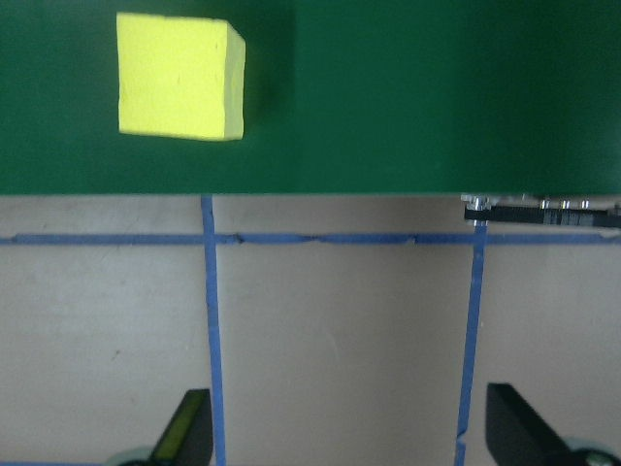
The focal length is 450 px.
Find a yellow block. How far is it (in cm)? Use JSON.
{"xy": [179, 76], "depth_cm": 25.3}
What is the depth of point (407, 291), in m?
0.41
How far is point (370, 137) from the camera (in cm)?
30.7
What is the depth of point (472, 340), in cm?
41.6
